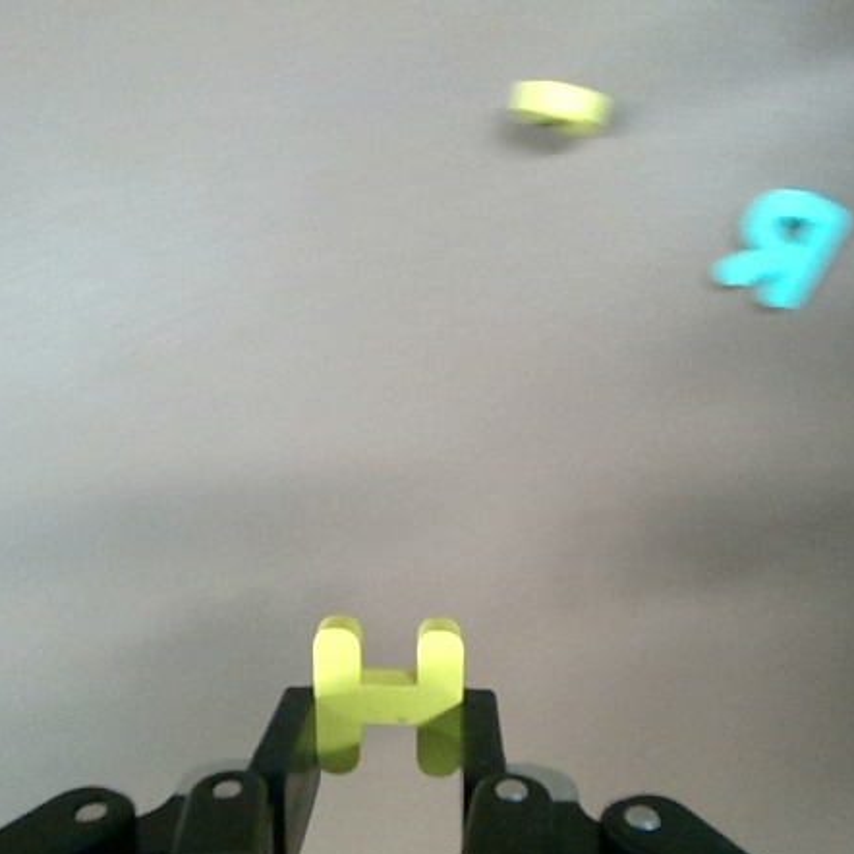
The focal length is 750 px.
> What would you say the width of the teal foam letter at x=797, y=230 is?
The teal foam letter at x=797, y=230 is approximately 30 millimetres in width.
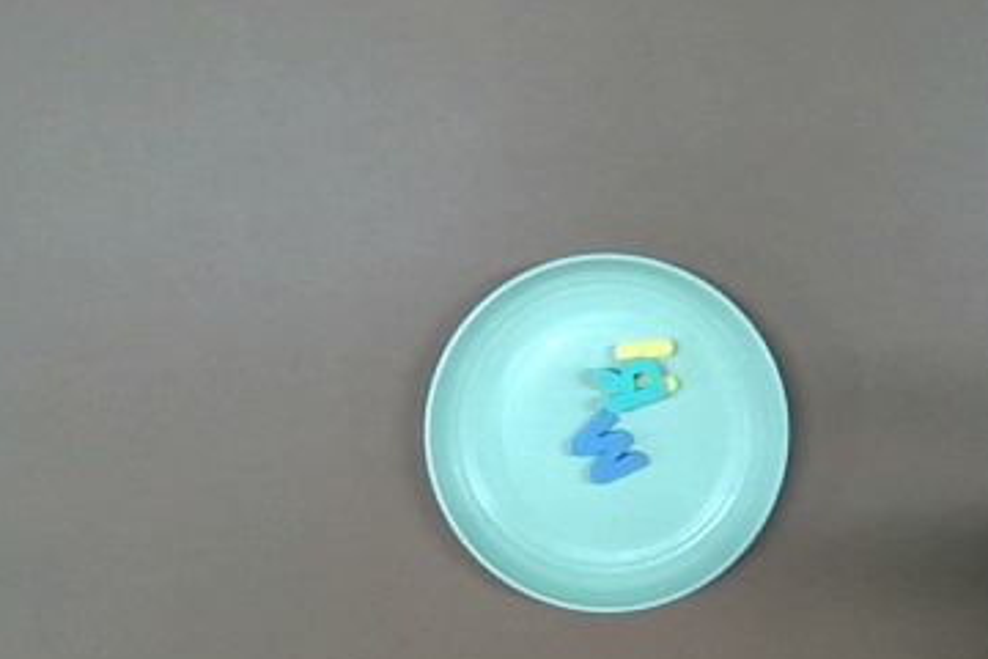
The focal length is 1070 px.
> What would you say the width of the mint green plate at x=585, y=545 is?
The mint green plate at x=585, y=545 is approximately 200 millimetres in width.
